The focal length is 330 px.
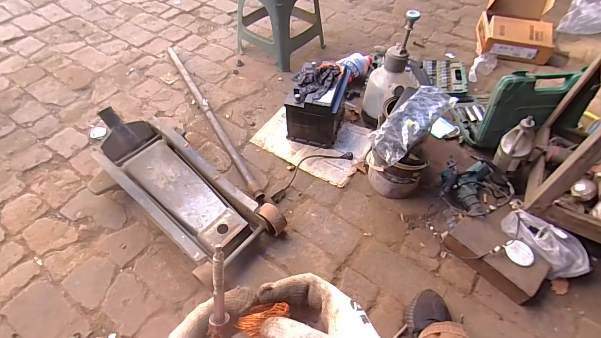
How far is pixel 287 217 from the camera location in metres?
0.95

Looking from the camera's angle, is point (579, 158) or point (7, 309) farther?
point (7, 309)

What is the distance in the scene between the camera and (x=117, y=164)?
3.048ft

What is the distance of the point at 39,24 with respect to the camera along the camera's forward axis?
159.6 cm

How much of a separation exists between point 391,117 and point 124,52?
4.016 feet

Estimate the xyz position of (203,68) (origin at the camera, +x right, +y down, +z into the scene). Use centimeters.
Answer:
(-40.4, -41.6, 136.3)

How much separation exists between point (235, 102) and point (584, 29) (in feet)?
4.86

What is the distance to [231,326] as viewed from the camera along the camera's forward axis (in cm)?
24.6

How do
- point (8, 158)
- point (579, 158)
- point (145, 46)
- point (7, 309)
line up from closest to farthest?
point (579, 158)
point (7, 309)
point (8, 158)
point (145, 46)

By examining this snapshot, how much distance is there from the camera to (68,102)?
1.27 metres

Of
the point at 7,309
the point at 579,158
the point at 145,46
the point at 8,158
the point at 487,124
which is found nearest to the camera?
the point at 579,158

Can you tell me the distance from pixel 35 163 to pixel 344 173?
1016 mm

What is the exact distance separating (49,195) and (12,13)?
1.30 metres

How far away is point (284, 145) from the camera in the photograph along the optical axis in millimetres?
1113

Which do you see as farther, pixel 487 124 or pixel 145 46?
pixel 145 46

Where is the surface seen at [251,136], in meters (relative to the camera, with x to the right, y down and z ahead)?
(-0.172, -0.112, 1.149)

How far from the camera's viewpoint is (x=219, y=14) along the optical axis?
1.63 meters

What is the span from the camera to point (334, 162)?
3.533ft

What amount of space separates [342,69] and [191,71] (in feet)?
2.18

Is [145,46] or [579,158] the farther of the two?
[145,46]

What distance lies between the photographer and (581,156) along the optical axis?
2.241 ft

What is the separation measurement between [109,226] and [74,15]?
130.4 cm

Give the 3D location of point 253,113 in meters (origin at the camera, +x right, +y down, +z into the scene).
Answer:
(-0.175, -0.205, 1.222)
